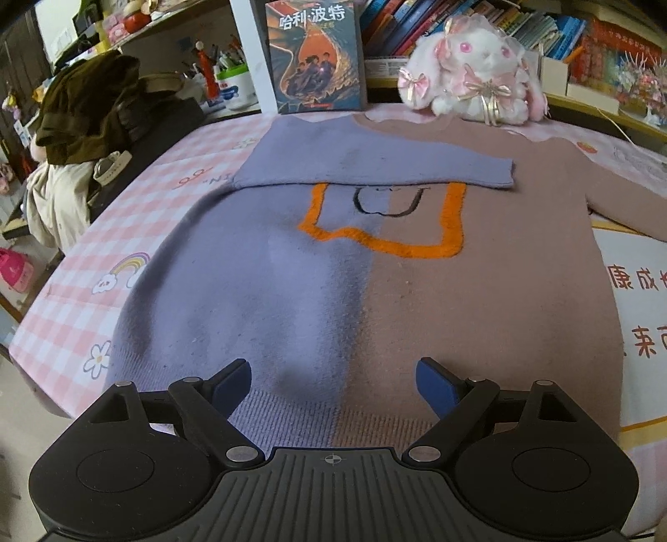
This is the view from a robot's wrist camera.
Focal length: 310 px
Which is at a greater distance from the camera, the point at (370,260) or the point at (522,322)?

point at (370,260)

Could you work out the distance between the point at (370,260) and the point at (338,303), in millimeters?

41

Figure out whether the point at (156,51) or the point at (338,303) is nearer the camera.

point at (338,303)

I want to know how far the point at (241,38) is from the camera. I need it in millimeters.

415

Please tell me the depth of the point at (214,432) as seen from the camera. I need it in millimeters.

66

If I drew a straight line from the point at (241,38) to the point at (156,51), how long would it be, in millimeters?

433

What's the depth to the point at (279,369), in millimeters?

173

